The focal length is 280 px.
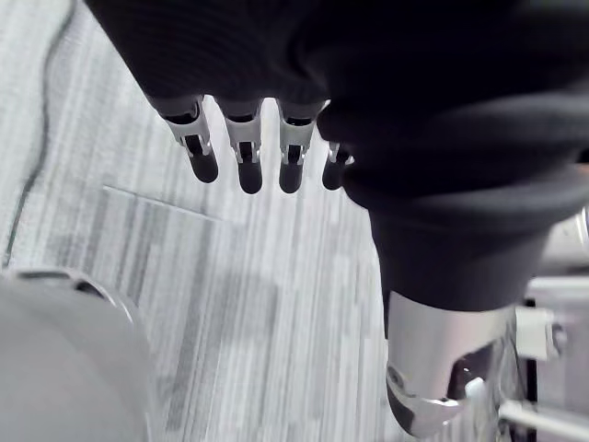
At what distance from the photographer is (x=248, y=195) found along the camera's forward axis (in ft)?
2.156

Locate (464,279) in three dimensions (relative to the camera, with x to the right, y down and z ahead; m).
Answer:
(0.044, 0.013, 0.075)

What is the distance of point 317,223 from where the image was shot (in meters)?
0.776

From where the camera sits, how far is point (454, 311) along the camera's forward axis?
0.084 m

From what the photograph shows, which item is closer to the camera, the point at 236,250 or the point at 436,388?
the point at 436,388

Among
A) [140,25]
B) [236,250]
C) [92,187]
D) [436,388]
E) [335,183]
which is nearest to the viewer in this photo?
[140,25]

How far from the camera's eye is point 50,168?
46.1 cm

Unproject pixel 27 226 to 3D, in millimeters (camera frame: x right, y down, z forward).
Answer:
(-435, -7, 438)

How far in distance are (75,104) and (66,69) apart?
65 millimetres

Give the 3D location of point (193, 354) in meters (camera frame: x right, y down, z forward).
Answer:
(-0.221, 0.252, 0.567)

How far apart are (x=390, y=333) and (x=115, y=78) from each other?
0.656m

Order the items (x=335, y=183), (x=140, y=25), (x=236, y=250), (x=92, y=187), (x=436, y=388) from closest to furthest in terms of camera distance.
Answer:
1. (x=140, y=25)
2. (x=436, y=388)
3. (x=335, y=183)
4. (x=92, y=187)
5. (x=236, y=250)

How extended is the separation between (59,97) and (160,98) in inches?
22.24

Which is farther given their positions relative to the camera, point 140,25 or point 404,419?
point 404,419

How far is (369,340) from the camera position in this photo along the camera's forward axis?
85.2 cm

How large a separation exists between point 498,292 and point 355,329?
0.808 meters

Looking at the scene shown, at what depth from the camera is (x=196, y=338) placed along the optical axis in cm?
57.3

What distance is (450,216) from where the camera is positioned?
6.3cm

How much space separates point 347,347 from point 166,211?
0.606 meters

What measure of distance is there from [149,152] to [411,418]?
603 mm

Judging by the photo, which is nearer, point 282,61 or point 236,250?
point 282,61

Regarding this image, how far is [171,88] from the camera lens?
88mm

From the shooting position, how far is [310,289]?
0.749 m
